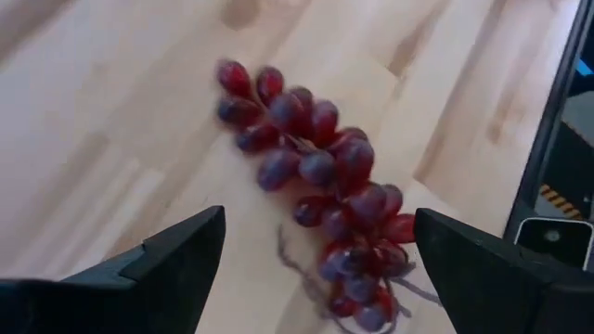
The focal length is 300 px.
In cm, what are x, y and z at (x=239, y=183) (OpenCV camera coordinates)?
(-3.3, 0.7, 16.7)

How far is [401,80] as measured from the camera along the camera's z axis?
0.21 meters

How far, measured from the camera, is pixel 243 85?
16.6 cm

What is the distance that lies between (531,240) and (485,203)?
0.122 feet

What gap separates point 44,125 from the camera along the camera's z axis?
0.458ft

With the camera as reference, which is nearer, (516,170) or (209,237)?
(209,237)

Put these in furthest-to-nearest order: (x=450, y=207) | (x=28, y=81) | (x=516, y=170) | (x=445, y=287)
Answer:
(x=516, y=170) → (x=450, y=207) → (x=28, y=81) → (x=445, y=287)

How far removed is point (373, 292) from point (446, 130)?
0.14 metres

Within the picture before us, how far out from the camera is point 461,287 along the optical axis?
0.08 m

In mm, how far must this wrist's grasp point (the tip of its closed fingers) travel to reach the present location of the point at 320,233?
72

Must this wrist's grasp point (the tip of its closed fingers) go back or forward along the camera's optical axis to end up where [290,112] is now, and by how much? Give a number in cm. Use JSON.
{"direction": "forward", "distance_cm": 3.6}

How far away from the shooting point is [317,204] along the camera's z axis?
0.16m

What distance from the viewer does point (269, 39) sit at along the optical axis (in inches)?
7.26

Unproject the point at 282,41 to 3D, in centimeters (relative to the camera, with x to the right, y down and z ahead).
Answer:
(-1.0, -8.0, 18.7)

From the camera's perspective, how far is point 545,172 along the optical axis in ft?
0.83

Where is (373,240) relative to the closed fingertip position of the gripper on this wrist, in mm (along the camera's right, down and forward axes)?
(27, 16, 40)

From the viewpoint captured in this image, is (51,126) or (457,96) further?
(457,96)

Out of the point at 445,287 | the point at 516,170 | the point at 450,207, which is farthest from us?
the point at 516,170

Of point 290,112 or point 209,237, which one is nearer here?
point 209,237

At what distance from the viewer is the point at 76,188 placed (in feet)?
0.46

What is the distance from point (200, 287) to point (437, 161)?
188 millimetres

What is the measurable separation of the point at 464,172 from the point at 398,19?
124 millimetres

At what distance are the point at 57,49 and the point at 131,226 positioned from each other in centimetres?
9.4

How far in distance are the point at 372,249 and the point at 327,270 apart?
0.03 m

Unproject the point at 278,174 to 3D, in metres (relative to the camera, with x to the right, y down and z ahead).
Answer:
(-0.010, 0.002, 0.145)

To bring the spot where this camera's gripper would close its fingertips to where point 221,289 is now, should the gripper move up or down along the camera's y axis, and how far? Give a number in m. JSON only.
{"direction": "down", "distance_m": 0.044}

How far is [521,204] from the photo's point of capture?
23.7 centimetres
